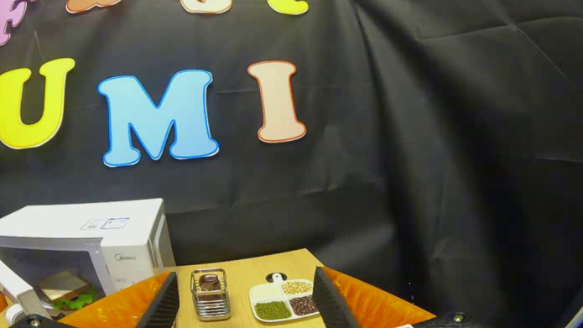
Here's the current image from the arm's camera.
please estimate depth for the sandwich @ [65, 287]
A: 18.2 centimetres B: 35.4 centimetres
B
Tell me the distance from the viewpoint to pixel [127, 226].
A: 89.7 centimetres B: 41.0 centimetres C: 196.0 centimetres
B
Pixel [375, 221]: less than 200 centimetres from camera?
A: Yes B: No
A
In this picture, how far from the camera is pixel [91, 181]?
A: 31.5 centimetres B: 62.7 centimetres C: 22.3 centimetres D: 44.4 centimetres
B
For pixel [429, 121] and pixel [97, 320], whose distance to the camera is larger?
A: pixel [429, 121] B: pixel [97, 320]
A
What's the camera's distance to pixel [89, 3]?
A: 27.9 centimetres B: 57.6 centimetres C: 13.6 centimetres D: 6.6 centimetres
B
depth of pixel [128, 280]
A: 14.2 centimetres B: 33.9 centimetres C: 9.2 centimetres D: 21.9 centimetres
B
